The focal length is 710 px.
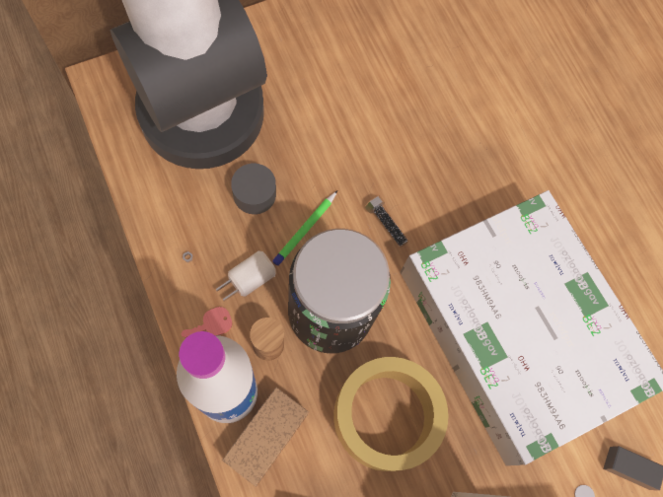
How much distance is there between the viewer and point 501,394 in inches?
25.75

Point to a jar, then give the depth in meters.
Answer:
[336, 289], 0.584 meters

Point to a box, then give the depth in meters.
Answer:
(532, 329), 0.675 meters

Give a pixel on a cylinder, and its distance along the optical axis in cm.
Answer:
(267,338), 66.1 cm

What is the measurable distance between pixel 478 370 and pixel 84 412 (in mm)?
925

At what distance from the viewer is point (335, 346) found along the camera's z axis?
0.673 meters

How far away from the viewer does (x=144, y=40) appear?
2.040 feet

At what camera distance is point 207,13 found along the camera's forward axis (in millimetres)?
611

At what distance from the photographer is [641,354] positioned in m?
0.674

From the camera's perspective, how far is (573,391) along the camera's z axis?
0.659 metres

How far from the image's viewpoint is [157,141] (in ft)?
2.422

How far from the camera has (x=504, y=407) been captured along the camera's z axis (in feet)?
2.135

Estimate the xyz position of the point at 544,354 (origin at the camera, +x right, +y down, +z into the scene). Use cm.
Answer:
(19.7, 9.8, 66.8)

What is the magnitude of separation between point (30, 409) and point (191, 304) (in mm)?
781

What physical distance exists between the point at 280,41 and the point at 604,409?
521 mm

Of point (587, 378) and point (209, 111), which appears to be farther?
point (209, 111)

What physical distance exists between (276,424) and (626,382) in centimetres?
32.4

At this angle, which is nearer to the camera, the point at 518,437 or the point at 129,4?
the point at 129,4

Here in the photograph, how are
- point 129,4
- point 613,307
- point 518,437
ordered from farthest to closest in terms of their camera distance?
point 613,307
point 518,437
point 129,4

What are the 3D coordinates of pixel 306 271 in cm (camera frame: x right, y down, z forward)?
(-2.1, 1.9, 58.7)
